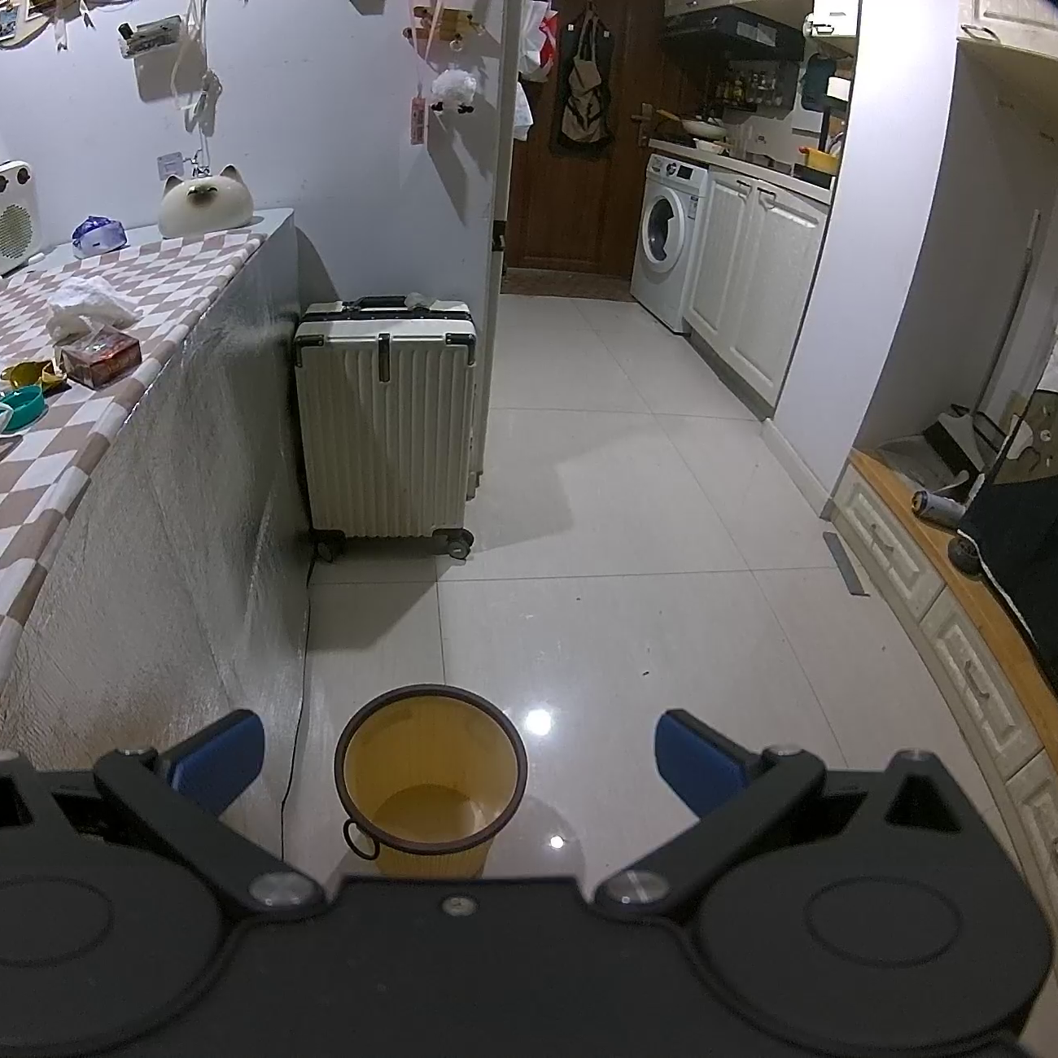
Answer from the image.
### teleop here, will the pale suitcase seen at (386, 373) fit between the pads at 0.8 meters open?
Yep.

